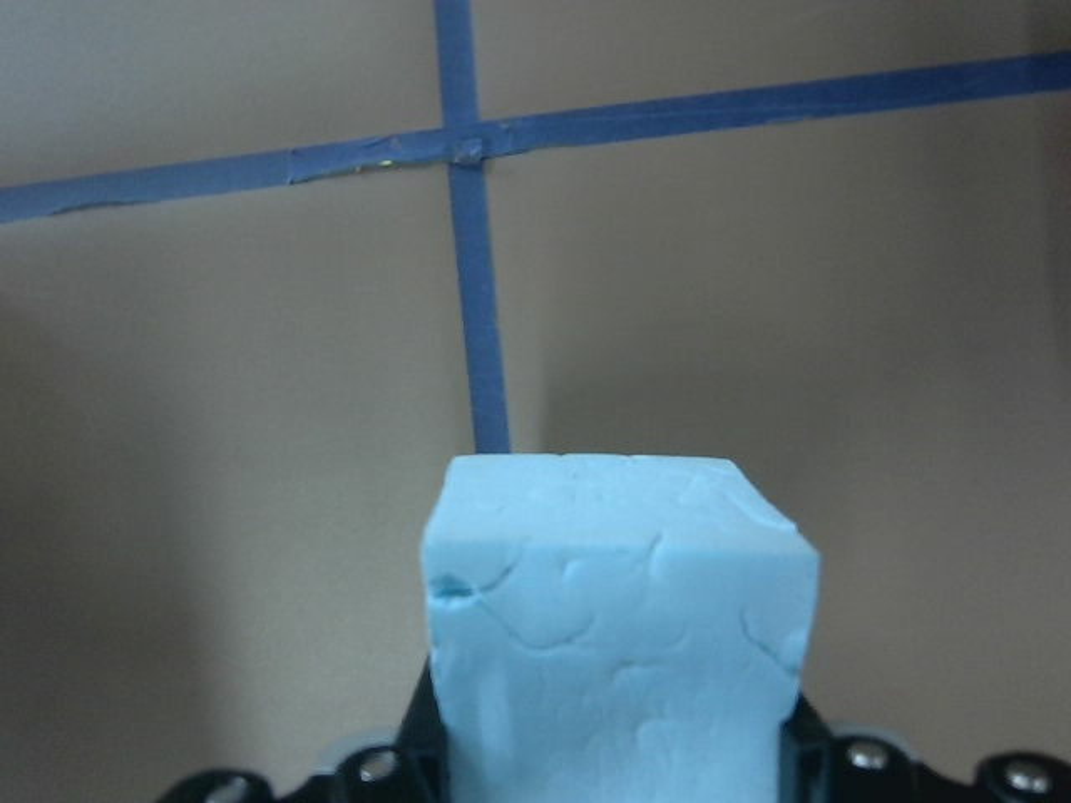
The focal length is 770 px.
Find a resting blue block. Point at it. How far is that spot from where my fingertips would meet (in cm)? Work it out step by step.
Where the fingertips would meet: at (598, 687), depth ≈ 16.0 cm
Resting blue block: at (623, 601), depth ≈ 11.5 cm
Ahead = object depth - fingertip depth = 11.5 - 16.0 = -4.5 cm
Right of the fingertips ≈ 0.1 cm
Down from the fingertips ≈ -2.9 cm
Straight-line distance = sqrt(ahead^2 + right^2 + down^2) = sqrt((-4.5)^2 + 0.1^2 + (-2.9)^2) = 5.4 cm
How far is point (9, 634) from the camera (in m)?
0.231
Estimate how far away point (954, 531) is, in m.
0.209
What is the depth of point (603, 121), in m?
0.209
